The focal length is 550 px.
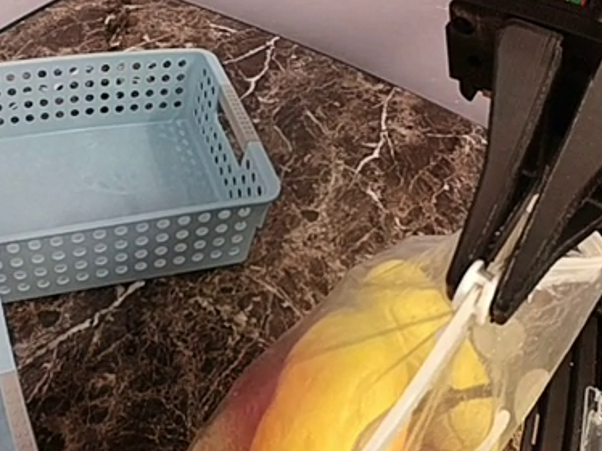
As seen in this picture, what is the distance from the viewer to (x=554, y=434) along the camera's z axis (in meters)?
0.403

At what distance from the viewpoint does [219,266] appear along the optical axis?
44.4 centimetres

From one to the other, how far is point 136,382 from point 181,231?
11.1cm

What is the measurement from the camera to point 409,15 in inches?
27.25

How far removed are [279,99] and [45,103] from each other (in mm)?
263

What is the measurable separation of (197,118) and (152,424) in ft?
0.931

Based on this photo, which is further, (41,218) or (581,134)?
(41,218)

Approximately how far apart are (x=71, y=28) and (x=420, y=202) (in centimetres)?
48.1

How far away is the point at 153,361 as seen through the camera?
1.224 feet

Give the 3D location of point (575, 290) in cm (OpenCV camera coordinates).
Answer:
(9.2, 2.1, 16.9)

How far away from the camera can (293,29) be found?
770 mm

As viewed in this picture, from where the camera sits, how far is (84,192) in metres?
0.459

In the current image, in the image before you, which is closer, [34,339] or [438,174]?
[34,339]

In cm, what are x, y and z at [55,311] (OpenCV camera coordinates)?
(-18.2, 6.3, 37.8)

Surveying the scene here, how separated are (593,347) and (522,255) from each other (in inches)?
17.11

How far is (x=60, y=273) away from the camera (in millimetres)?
367

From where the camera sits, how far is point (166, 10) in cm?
71.5

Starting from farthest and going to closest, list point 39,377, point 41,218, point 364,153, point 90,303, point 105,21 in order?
point 105,21, point 364,153, point 41,218, point 90,303, point 39,377

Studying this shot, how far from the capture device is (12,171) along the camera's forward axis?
0.453 meters

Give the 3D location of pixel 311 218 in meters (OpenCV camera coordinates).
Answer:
(0.010, -0.007, 0.506)

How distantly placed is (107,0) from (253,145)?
17.62 inches

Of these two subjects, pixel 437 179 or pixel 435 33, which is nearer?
pixel 437 179

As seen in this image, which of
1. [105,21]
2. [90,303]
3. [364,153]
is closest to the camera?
[90,303]
